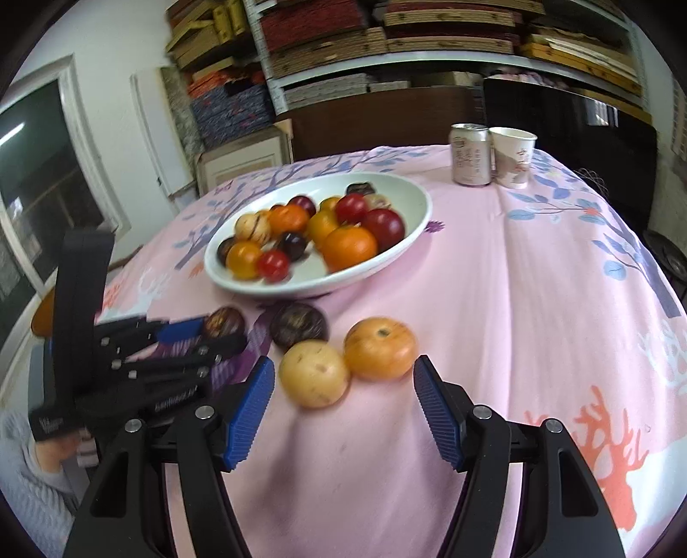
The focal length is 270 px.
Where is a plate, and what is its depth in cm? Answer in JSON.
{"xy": [311, 268], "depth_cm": 24.7}
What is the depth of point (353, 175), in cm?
35.5
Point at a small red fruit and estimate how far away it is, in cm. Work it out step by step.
Location: (351, 208)
Edge pixels: (335, 213), (366, 204)
Span in the image = √((366 − 335)² + (213 − 204)²) = 32 px
True span ≈ 2.9 cm
Distance = focal length × true span / span in the image = 270 × 2.9 / 32 = 24.5 cm
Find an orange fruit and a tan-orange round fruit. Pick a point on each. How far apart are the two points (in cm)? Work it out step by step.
Orange fruit: pixel (347, 247), depth ≈ 20.1 cm
Tan-orange round fruit: pixel (380, 347), depth ≈ 14.5 cm
Gap in the image plane ≈ 6.8 cm
Depth gap = 20.1 − 14.5 = 5.6 cm
Distance = √(gap in the image plane² + depth gap²) = √(6.8² + 5.6²) = 8.8 cm
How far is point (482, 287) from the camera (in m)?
0.191
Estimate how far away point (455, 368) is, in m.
0.149
